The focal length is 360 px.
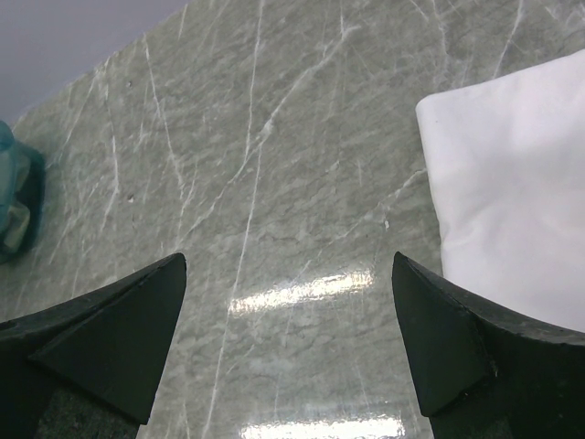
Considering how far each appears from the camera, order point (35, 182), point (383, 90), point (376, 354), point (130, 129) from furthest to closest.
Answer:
1. point (35, 182)
2. point (130, 129)
3. point (383, 90)
4. point (376, 354)

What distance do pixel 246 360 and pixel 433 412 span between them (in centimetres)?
29.8

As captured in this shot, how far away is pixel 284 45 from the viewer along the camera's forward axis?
1.441 feet

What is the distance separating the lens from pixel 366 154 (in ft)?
1.18

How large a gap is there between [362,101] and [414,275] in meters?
0.29

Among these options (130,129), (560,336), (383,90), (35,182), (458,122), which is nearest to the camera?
(560,336)

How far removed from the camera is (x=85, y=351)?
8.0 cm

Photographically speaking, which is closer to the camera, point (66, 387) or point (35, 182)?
point (66, 387)

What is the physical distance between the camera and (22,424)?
0.07m

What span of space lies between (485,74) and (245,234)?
285 millimetres

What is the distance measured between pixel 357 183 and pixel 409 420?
8.34 inches

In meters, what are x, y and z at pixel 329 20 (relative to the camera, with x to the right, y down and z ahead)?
(0.034, -0.230, 0.416)

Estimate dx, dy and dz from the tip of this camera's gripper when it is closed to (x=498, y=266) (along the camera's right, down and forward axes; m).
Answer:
(0.146, 0.016, 0.104)

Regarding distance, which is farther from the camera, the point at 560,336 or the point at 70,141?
the point at 70,141

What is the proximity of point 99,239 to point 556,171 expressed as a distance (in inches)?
21.66

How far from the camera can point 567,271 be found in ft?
0.78

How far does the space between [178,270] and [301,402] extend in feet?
0.83

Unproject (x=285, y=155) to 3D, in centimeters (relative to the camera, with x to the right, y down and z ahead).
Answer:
(-1.6, -6.9, 40.3)

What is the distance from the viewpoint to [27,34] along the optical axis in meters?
0.56

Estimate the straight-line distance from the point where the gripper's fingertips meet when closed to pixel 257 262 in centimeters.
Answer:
24.5

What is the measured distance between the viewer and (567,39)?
0.30m

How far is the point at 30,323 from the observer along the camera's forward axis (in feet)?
0.25

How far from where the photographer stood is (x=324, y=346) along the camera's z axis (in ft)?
1.10

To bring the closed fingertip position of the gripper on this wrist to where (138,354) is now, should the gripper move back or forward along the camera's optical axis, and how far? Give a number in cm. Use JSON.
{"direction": "back", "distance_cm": 4.3}

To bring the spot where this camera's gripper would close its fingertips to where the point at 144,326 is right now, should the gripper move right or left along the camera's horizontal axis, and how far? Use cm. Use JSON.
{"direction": "left", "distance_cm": 4.3}

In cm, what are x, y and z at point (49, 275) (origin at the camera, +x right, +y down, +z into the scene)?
(-39.3, 9.1, 55.9)

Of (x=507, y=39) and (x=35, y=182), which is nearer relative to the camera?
(x=507, y=39)
